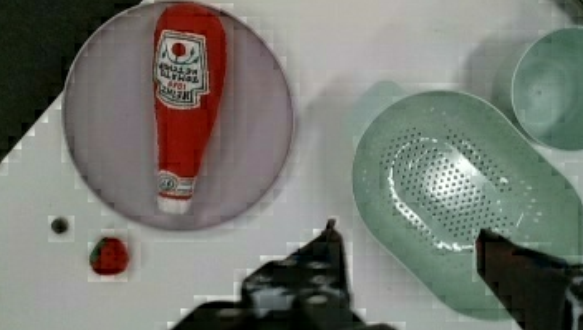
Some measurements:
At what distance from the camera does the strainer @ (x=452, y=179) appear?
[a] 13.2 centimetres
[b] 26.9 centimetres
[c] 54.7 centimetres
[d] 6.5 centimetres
c
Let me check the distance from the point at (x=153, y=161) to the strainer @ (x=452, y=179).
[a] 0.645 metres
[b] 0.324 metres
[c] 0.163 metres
b
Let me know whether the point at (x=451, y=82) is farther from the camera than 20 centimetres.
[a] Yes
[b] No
a
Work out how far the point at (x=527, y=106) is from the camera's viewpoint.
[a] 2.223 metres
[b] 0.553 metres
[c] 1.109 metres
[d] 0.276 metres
b
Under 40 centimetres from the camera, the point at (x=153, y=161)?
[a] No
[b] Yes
a
